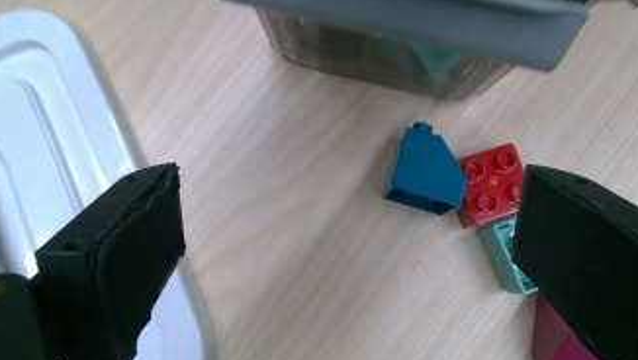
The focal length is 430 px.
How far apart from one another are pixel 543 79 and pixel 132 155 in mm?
223

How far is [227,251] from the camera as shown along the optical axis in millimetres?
214

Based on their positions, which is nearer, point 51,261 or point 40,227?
point 51,261

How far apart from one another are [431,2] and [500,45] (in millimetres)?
21

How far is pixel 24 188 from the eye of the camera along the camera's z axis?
0.215m

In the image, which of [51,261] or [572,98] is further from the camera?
[572,98]

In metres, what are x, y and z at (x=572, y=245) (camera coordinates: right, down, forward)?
(0.048, 0.012, 0.082)

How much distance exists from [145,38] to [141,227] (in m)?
0.199

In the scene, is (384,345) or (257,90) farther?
(257,90)

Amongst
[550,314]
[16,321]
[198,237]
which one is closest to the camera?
[16,321]

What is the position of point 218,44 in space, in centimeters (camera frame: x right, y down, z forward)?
(-5.8, -7.8, 23.9)

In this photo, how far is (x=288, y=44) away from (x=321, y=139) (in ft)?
0.171

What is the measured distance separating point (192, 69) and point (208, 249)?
0.331 ft

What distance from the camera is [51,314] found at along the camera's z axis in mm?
66

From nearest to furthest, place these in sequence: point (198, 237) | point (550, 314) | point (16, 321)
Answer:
point (16, 321)
point (550, 314)
point (198, 237)

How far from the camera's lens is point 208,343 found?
0.199m

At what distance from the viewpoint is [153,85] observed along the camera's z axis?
0.770 ft

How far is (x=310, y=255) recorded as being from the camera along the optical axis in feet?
0.698

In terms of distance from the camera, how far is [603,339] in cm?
7.5

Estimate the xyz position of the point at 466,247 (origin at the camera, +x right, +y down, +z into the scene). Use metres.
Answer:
(0.073, 0.033, 0.212)

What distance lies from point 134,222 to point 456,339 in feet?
0.575

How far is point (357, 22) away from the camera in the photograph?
0.364 ft

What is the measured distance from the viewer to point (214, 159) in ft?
0.737
